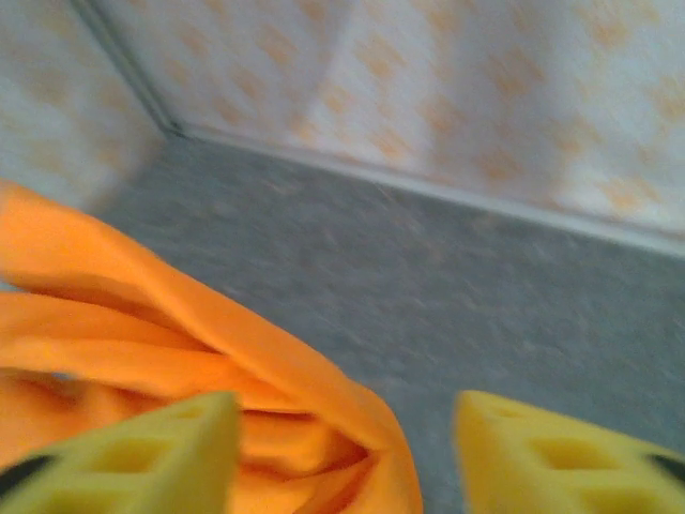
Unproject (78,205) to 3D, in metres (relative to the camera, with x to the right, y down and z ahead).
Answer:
(-0.429, -0.077, 0.664)

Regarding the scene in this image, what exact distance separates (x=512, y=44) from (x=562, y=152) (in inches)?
5.31

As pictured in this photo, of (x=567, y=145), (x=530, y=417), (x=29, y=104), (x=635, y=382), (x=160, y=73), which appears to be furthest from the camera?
(x=160, y=73)

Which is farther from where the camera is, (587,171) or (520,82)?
(587,171)

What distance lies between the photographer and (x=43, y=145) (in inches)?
23.36

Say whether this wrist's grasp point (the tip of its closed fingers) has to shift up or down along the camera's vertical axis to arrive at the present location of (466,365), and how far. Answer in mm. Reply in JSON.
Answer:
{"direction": "down", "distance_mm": 78}

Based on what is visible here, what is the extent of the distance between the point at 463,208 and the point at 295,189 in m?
0.233

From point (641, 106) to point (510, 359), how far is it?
0.263 metres

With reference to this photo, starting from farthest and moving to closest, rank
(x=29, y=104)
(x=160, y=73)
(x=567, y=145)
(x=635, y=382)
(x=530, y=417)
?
(x=160, y=73) > (x=29, y=104) > (x=567, y=145) > (x=635, y=382) > (x=530, y=417)

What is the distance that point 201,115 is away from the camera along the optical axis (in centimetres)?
70.8

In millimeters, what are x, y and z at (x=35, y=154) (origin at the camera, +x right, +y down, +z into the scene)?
(-442, -140, 588)

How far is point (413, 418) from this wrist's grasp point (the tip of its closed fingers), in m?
0.341

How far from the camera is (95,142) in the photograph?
2.165 feet

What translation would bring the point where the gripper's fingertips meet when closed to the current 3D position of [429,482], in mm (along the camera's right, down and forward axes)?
(74, 170, 280)

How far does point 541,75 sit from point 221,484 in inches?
17.01

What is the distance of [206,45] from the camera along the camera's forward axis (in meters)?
0.567

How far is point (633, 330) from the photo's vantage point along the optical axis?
1.345ft

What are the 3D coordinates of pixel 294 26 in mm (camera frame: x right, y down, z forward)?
(-59, -259, 474)

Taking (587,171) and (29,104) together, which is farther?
(29,104)

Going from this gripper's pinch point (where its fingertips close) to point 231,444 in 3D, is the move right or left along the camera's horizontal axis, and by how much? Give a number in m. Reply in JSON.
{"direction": "left", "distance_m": 0.024}

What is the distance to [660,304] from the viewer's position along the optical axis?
1.373 ft

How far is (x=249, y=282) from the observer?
52.5cm

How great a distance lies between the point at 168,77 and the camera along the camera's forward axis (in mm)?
666

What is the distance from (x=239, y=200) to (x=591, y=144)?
0.446 metres

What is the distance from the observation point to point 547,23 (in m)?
0.353

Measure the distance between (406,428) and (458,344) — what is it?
101mm

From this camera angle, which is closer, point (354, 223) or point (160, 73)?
point (354, 223)
